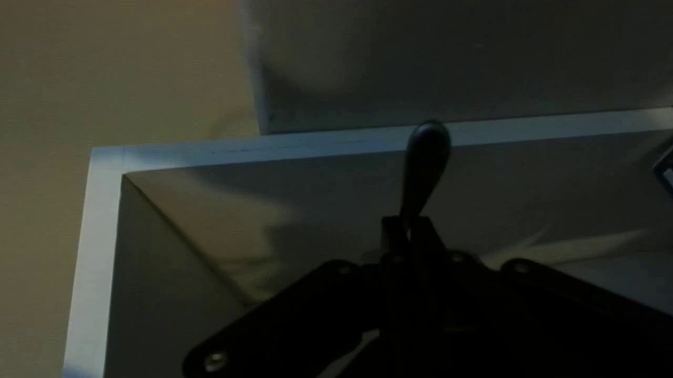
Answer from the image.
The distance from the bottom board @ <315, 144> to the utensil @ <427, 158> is 7.2cm.
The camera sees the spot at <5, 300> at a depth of 45.6cm.
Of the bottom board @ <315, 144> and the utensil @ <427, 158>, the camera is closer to the utensil.
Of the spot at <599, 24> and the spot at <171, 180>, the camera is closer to the spot at <599, 24>.
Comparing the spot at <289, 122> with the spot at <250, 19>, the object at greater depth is the spot at <289, 122>.
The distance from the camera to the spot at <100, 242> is 14.7cm.
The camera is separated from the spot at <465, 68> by 15.2cm.
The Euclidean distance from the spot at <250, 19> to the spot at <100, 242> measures 10.1cm.
